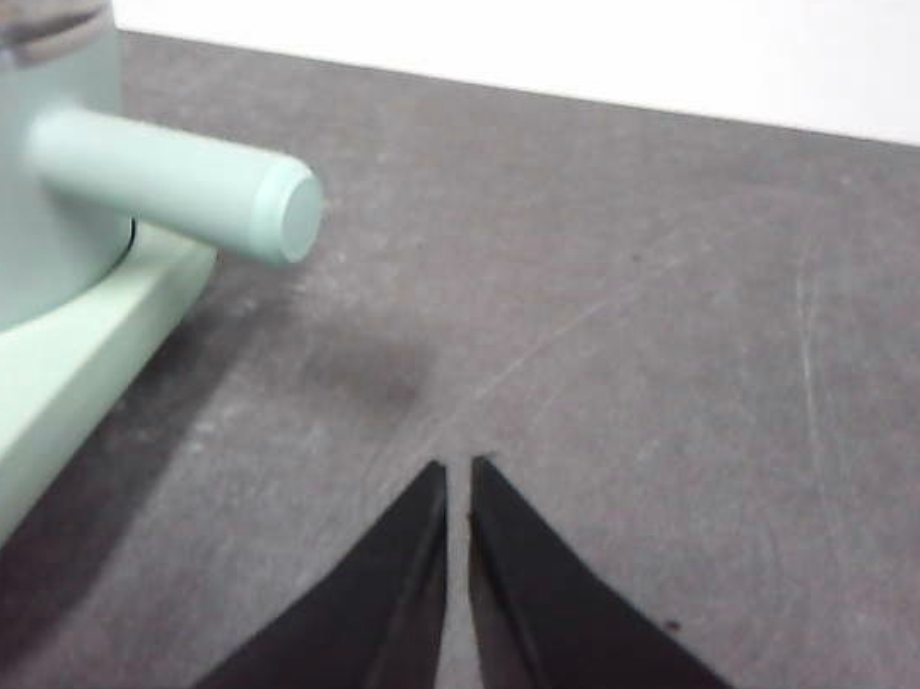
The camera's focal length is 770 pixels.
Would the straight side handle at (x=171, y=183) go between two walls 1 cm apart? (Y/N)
N
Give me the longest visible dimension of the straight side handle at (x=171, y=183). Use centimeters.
Probably 8.7 cm.
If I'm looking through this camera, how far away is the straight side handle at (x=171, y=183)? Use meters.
It's roughly 0.217 m from the lens.
